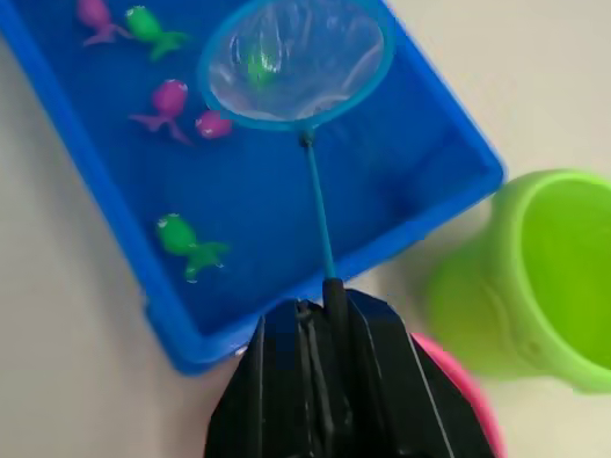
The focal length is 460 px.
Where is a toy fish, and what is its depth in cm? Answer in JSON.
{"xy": [176, 237], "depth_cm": 24.4}
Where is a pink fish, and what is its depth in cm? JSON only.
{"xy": [169, 97], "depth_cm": 26.3}
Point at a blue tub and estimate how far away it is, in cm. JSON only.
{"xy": [406, 161], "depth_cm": 28.1}
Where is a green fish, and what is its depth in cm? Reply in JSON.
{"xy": [144, 24], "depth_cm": 27.3}
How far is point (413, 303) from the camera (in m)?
0.280
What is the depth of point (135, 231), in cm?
20.5
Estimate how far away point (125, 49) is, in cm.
27.8
